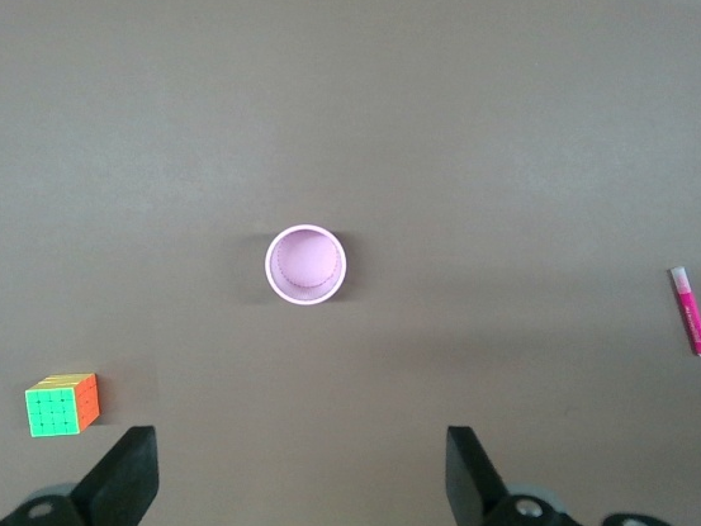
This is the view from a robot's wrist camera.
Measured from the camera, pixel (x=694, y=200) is 0.672 metres away.
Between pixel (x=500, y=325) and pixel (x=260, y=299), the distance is 0.323 metres.
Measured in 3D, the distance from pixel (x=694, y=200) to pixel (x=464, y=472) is 0.707 metres.
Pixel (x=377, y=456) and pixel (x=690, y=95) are 0.634 metres apart.
